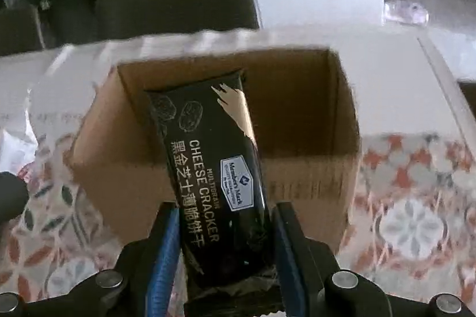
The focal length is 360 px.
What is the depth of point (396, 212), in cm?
34.8
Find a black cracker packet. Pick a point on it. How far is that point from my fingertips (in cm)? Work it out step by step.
Where the fingertips would meet: at (229, 214), depth ≈ 12.9 cm
Black cracker packet: at (203, 119), depth ≈ 12.2 cm
Forward = object depth - fingertip depth = 12.2 - 12.9 = -0.7 cm
Right of the fingertips ≈ -0.9 cm
Down from the fingertips ≈ -3.6 cm
Distance = √(forward² + right² + down²) = √((-0.7)² + (-0.9)² + (-3.6)²) = 3.8 cm
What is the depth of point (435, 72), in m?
0.506
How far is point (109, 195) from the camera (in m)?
0.286
